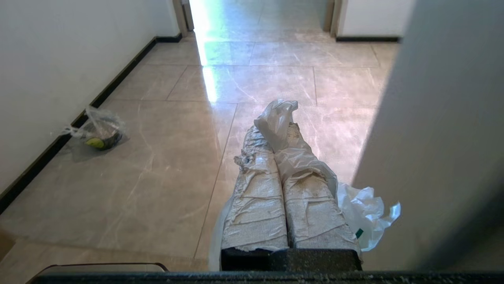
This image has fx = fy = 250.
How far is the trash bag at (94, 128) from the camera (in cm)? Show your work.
Real span ≈ 18.4 cm
Endpoints: (88, 145), (102, 109)
Apparent span = √((102 - 88)² + (145 - 109)²) = 39 px
Distance from the camera = focal length × real span / apparent span = 250 × 18.4 / 39 = 117.9 cm
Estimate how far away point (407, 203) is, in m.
0.245
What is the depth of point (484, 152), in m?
0.152
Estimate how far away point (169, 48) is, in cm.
196.8
